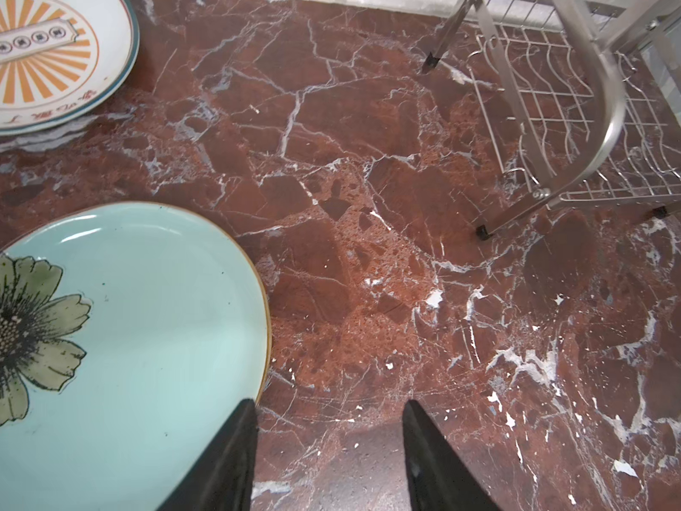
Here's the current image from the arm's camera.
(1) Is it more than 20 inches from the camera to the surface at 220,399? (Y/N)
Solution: N
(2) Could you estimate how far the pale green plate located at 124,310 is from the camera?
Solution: 0.207 metres
